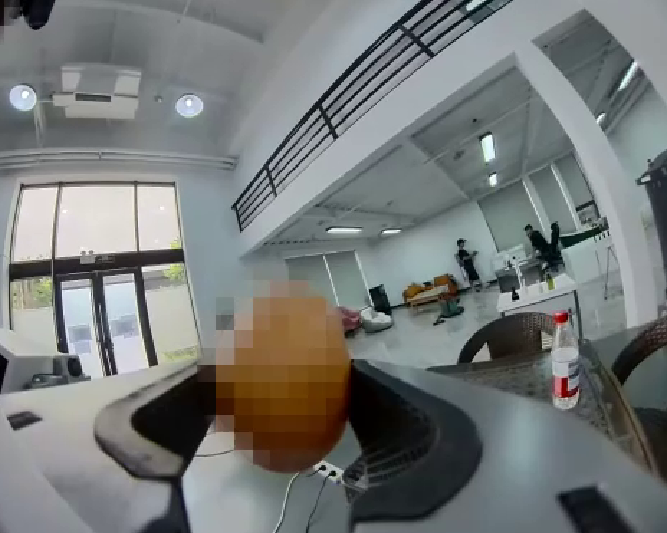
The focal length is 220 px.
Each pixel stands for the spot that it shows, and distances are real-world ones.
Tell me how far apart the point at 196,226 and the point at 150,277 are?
52.66 inches

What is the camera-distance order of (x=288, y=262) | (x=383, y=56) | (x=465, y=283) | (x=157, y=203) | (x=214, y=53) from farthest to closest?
(x=465, y=283) > (x=288, y=262) > (x=157, y=203) > (x=214, y=53) > (x=383, y=56)

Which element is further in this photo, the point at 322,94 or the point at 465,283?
the point at 465,283

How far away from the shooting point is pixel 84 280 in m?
2.102

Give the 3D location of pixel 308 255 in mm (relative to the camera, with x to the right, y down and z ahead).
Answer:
(-650, -297, 5697)

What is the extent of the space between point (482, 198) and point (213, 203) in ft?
23.192

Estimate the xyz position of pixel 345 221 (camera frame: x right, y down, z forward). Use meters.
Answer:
(0.284, -0.969, 4.759)

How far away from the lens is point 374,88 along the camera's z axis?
2.179 meters

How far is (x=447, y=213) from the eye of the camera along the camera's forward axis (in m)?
6.154

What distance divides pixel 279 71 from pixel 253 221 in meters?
2.792

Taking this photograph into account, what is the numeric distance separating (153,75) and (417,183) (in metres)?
5.238

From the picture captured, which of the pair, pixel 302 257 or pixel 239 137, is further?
pixel 302 257

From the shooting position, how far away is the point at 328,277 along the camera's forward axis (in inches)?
237.43

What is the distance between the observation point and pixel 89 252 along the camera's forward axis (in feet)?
7.337

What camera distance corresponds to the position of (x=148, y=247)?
306.1 centimetres

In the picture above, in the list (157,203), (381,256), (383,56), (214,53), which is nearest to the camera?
(383,56)

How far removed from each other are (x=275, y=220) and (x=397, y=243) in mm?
4902

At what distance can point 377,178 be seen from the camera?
328.0 cm

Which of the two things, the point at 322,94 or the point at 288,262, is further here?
the point at 288,262

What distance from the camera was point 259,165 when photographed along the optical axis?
3.717 meters

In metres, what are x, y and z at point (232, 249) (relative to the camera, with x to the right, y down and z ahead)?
(-2.064, -0.341, 4.123)

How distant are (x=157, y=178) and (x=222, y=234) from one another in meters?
1.834

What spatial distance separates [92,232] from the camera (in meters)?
2.309
